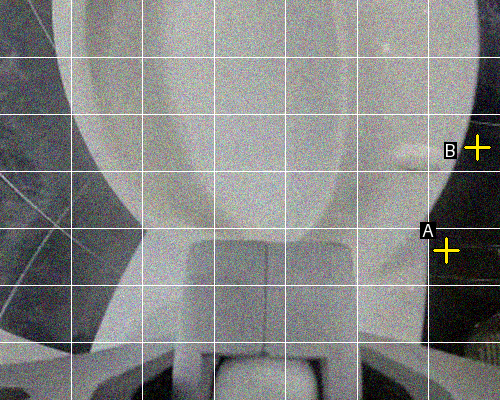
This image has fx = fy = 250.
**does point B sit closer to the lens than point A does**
yes

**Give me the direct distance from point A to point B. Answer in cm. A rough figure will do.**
37 centimetres

